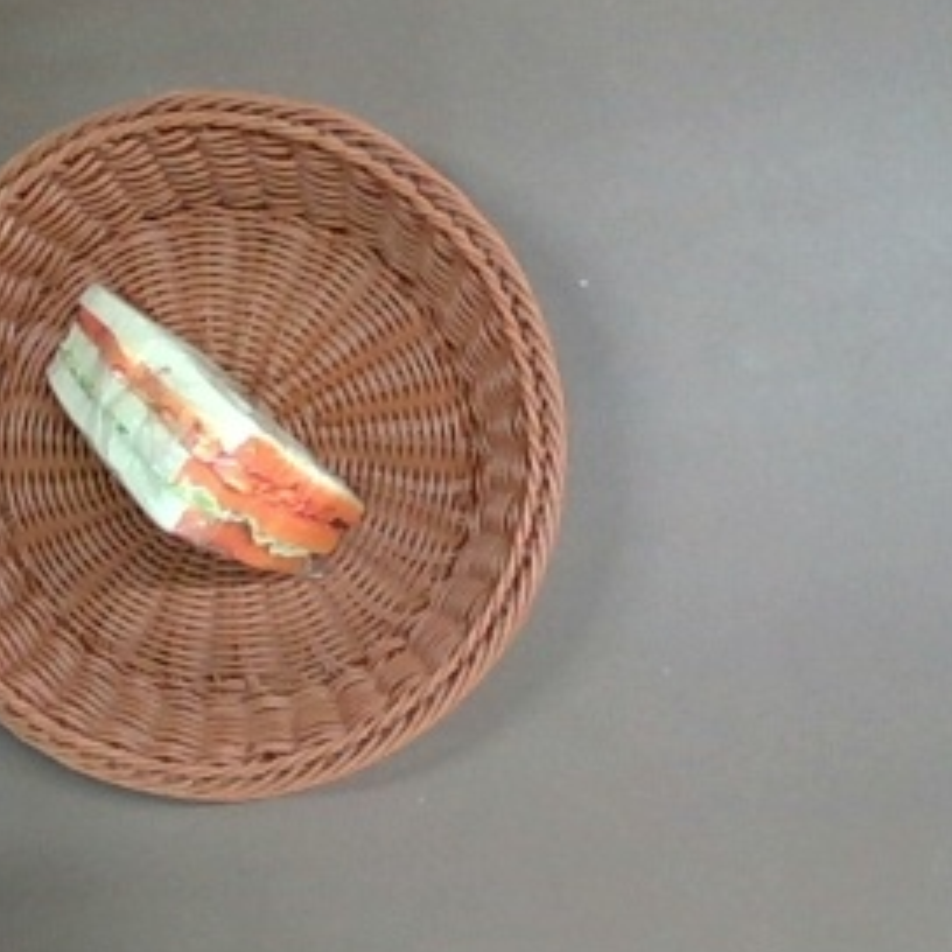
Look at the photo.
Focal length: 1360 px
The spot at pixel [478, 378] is 3 cm above the table.
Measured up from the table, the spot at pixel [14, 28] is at 0 cm.
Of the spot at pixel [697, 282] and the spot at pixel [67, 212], the spot at pixel [67, 212] is higher.
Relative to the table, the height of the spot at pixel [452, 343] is 2 cm.
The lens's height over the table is 62 cm.
